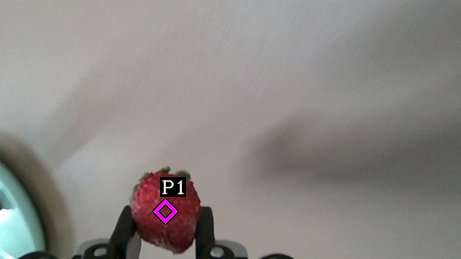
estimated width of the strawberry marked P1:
3 cm
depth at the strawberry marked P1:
14 cm
